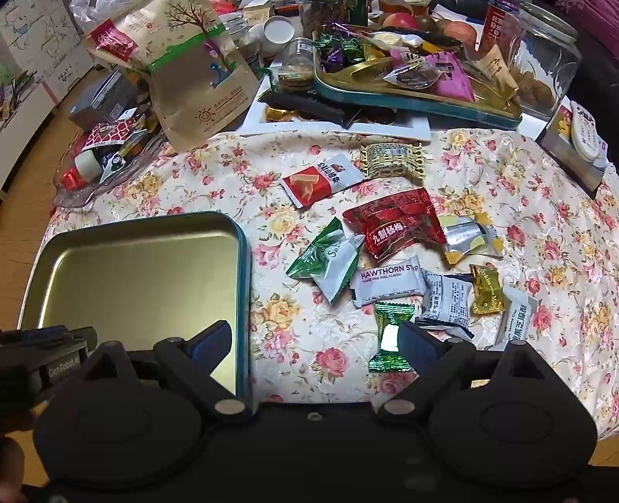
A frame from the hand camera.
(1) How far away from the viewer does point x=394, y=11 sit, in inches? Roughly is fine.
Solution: 17 in.
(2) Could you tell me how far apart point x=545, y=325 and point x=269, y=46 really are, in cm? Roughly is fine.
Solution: 51 cm.
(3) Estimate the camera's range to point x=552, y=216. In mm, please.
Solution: 253 mm.
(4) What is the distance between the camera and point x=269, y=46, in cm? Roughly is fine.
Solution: 35 cm.
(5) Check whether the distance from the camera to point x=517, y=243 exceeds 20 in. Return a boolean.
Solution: False
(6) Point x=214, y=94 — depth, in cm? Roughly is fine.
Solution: 30 cm.
